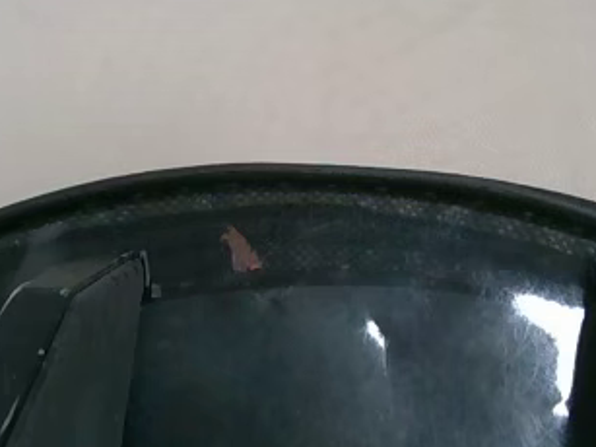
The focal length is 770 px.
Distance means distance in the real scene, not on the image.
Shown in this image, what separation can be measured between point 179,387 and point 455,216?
4.6cm

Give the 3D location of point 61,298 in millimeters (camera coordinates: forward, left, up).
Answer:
(79, 24, -8)

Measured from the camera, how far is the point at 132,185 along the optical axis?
0.12 m

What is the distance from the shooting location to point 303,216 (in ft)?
0.38

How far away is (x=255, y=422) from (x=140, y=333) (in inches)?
0.83

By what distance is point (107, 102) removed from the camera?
14.6 centimetres

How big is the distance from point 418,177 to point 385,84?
0.03 m

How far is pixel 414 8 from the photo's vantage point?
5.88 inches

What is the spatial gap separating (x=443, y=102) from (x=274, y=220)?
0.135ft

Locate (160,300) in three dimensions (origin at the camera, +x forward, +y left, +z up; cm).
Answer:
(11.0, 2.0, -1.1)

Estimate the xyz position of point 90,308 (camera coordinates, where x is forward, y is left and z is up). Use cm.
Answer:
(8.5, 2.3, -0.9)

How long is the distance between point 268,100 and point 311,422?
0.211 feet

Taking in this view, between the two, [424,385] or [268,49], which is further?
[268,49]

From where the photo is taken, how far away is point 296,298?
0.11 meters

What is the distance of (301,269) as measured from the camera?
0.360 ft

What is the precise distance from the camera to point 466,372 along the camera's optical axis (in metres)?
0.10

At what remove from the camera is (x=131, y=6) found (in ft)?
0.53

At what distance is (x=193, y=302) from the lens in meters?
0.11

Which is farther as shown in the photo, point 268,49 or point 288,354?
point 268,49
